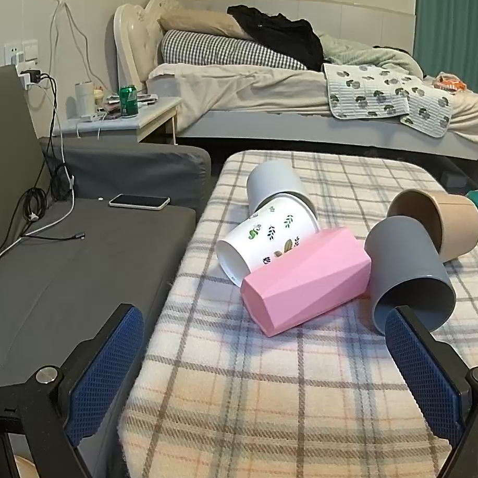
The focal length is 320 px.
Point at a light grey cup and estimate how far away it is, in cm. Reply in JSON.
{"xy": [272, 183], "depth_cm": 34.1}
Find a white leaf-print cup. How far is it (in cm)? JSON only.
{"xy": [265, 238], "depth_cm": 27.7}
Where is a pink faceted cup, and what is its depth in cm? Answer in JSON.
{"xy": [306, 280], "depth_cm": 23.3}
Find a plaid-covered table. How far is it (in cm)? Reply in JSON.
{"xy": [301, 384], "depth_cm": 20.8}
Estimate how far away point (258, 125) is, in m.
1.481
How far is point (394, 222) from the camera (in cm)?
28.2
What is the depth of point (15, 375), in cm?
35.4
